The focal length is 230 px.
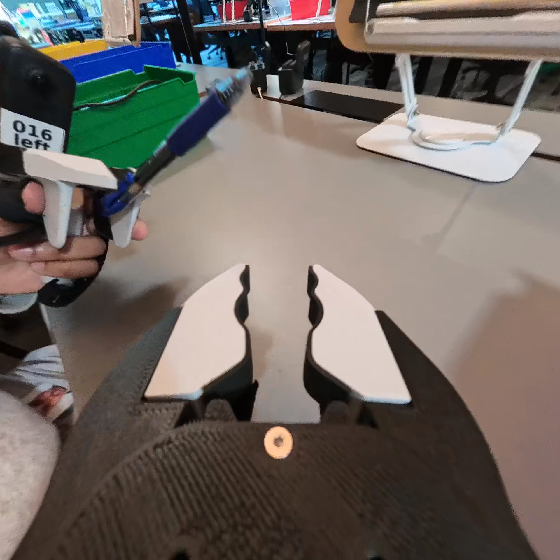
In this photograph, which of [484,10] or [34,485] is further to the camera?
[484,10]

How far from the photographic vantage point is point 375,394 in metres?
0.064

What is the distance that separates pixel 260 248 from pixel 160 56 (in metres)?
0.817

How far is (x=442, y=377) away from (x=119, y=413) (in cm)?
8.9

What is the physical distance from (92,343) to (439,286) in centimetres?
32.4

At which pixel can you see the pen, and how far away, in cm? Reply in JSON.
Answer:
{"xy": [194, 124], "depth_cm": 11.2}

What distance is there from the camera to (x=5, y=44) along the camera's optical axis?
6.70 inches

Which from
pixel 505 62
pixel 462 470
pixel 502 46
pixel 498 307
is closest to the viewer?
pixel 462 470

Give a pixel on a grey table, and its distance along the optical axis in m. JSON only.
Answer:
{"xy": [333, 227], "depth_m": 0.282}

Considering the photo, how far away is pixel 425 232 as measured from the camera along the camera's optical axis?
26.1cm

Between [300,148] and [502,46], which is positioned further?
[300,148]

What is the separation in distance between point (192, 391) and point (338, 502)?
0.137 ft

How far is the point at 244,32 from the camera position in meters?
2.039

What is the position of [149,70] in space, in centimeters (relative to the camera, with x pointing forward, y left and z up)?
(51.0, 28.3, 45.4)

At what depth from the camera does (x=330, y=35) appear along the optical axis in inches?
64.02

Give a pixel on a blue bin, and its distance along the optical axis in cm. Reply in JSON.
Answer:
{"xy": [121, 60], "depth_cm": 63.7}

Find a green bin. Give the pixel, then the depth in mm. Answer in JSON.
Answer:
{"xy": [130, 118], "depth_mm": 387}

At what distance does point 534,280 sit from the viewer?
0.688 feet

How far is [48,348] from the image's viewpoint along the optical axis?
1.024 feet

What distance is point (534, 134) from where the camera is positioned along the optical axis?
363 mm

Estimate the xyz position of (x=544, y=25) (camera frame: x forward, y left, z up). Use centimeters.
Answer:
(19.5, -22.0, 21.2)
